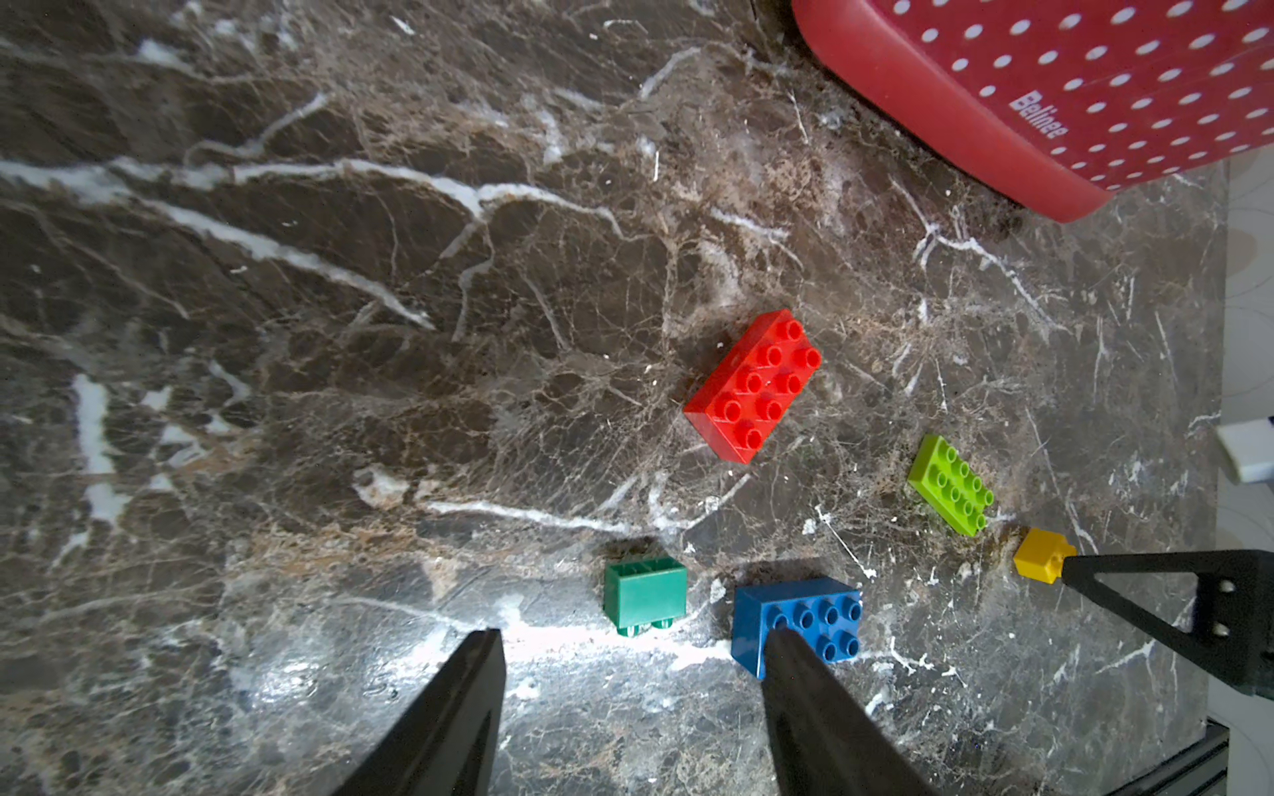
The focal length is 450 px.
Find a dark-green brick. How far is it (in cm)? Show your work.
Pixel: (644, 592)
Endpoints: (603, 602), (686, 591)
Size in the image = √((686 - 603)² + (602 - 591)²) = 84 px
Actual size ≈ 3.5 cm
Distance from the camera = focal length · actual size / size in the image = 450 · 3.5 / 84 = 18.8 cm
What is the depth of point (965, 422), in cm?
29.6
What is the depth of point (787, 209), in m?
0.230
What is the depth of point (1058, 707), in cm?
35.0
